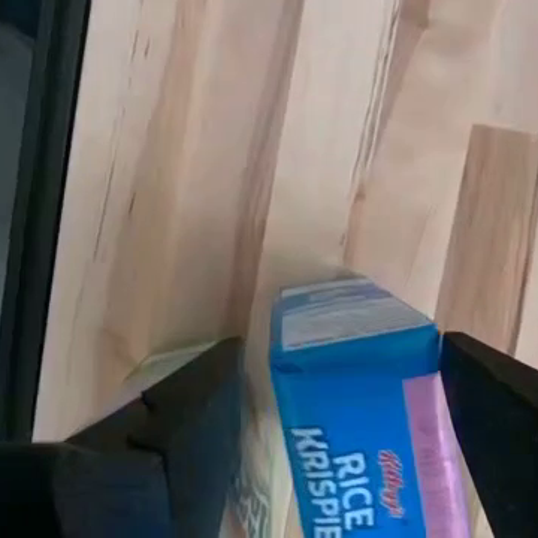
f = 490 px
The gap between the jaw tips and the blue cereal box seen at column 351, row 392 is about 0.9 centimeters.
